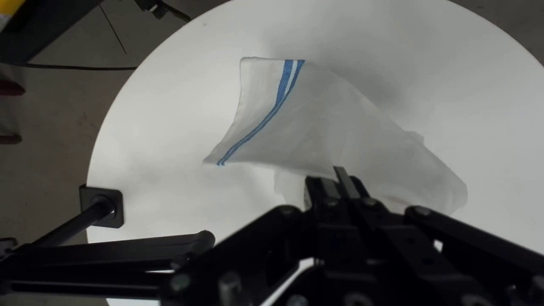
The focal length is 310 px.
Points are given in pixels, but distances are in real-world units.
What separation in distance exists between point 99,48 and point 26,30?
968 millimetres

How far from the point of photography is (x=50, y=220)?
1.513 m

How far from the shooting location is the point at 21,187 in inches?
58.32

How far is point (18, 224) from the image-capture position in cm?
153.8

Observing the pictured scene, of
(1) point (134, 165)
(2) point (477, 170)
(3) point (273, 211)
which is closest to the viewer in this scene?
(3) point (273, 211)

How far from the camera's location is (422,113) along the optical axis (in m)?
0.495

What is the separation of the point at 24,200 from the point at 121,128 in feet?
4.402

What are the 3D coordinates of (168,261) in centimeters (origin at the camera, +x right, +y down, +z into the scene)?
(-11.7, 12.0, 35.0)

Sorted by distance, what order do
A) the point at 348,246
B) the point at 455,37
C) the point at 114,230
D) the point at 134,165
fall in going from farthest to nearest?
the point at 114,230 → the point at 134,165 → the point at 455,37 → the point at 348,246

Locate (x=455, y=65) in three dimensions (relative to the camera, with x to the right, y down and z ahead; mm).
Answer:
(277, -135, 473)

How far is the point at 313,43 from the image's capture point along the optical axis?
19.22 inches

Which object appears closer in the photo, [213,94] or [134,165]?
[213,94]

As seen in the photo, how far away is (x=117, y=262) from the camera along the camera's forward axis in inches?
14.29

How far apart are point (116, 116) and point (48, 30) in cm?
16.6

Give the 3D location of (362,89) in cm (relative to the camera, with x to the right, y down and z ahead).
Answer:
(14.3, -10.2, 49.7)

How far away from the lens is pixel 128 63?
4.211 feet

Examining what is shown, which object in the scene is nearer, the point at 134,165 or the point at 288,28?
the point at 288,28

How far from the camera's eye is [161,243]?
385 mm

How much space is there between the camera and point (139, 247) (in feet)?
1.263

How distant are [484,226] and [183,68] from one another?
57.2 centimetres

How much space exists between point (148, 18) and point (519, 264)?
139.6 centimetres

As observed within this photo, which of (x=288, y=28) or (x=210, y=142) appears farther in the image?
(x=210, y=142)

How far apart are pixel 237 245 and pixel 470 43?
511 mm
